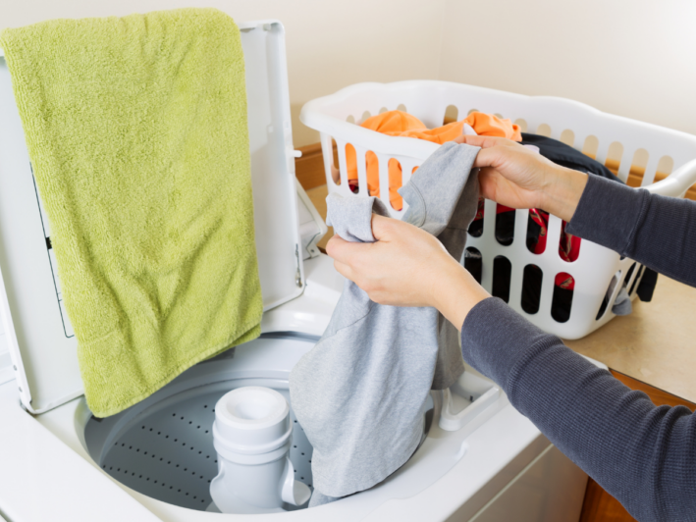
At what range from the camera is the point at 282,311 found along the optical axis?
0.93m

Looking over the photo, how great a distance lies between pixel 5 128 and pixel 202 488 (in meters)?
0.57

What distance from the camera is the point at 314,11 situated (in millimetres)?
1412

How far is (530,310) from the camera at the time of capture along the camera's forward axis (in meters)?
1.01

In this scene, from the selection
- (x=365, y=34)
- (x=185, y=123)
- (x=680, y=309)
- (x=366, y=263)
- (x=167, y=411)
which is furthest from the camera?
(x=365, y=34)

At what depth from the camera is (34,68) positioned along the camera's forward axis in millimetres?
562

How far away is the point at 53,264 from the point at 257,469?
1.15 ft

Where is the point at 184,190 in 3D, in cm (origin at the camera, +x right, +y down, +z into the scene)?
(-20, -8, 71)

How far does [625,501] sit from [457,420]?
26 cm

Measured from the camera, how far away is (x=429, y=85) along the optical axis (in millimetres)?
1373

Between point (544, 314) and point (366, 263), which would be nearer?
point (366, 263)

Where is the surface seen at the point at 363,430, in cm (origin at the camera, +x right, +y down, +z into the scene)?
(2, 18, 63)

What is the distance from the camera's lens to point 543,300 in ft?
3.18

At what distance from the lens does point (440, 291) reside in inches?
21.8

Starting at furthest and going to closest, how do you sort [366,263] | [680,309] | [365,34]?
[365,34] → [680,309] → [366,263]

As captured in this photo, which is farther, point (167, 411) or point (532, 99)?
point (532, 99)

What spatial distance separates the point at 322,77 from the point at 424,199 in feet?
3.08

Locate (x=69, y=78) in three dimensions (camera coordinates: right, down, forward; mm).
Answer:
(-277, -182, 586)

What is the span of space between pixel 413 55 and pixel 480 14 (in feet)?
0.72

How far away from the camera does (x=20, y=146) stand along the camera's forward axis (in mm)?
603

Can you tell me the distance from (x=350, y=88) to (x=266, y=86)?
473 mm

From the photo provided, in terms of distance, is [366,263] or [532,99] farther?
[532,99]

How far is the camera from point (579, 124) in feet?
3.94
